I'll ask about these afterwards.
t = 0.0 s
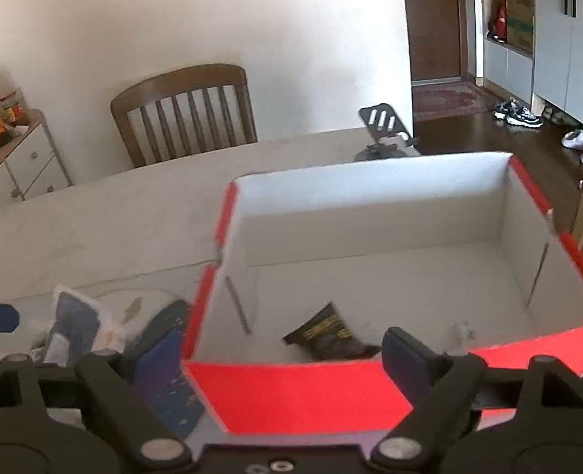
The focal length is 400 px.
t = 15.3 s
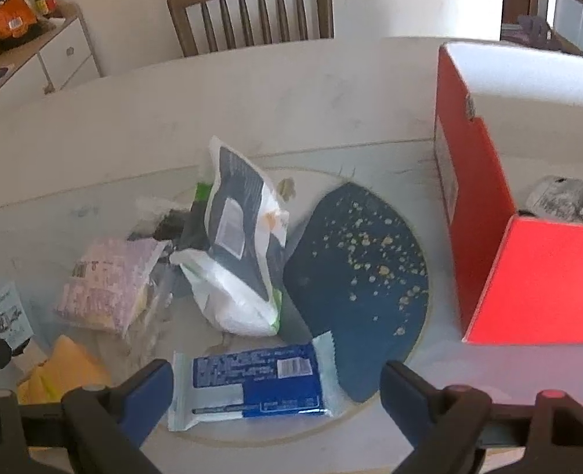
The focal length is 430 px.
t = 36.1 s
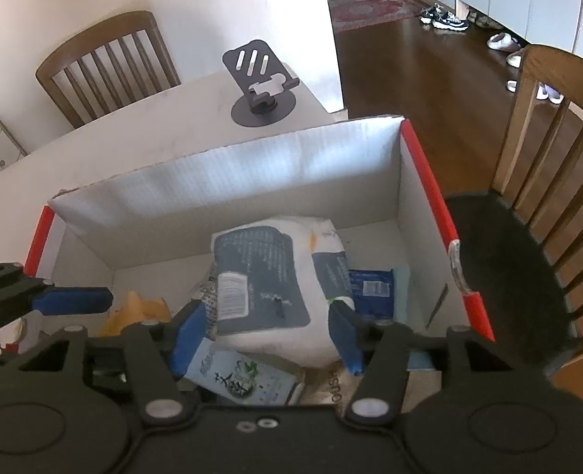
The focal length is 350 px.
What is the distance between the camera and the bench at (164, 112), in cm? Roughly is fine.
About 46 centimetres.
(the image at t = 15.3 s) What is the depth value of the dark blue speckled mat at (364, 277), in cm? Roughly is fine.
Somewhere near 29 centimetres.
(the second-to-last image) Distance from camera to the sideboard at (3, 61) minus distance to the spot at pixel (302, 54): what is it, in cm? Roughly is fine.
It's 27 centimetres farther away.
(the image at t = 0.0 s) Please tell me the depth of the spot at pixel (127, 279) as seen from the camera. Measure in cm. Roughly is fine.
It's 46 centimetres away.
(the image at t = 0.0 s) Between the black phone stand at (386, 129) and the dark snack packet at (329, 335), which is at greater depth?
The black phone stand.
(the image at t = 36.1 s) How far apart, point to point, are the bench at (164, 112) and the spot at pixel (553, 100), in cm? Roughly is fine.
Approximately 183 centimetres.
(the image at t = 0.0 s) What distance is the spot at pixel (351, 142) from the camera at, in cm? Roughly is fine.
It's about 64 centimetres away.
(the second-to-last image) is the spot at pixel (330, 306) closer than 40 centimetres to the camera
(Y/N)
Y
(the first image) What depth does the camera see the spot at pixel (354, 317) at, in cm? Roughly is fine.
Roughly 37 centimetres from the viewpoint.
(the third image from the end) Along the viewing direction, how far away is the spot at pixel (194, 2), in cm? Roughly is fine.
Roughly 106 centimetres.
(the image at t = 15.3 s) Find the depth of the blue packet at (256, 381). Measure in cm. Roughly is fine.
23 centimetres.
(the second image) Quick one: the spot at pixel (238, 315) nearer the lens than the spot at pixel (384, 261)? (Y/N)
Y
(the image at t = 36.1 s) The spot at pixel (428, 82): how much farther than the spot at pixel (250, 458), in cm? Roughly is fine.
Looks like 154 centimetres.
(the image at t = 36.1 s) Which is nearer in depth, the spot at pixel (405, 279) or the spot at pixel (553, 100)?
Should be the spot at pixel (405, 279).
